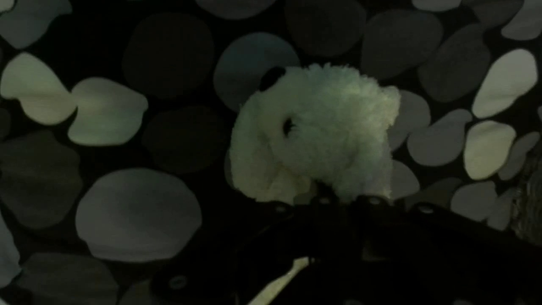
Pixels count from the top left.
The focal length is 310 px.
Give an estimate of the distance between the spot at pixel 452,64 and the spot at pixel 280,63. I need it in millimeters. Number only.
126

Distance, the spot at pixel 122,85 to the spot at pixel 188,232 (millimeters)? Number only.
121

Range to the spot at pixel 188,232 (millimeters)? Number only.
247

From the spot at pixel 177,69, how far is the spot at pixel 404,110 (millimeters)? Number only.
162

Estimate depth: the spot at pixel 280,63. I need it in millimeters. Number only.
202

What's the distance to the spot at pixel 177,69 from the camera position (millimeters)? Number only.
195

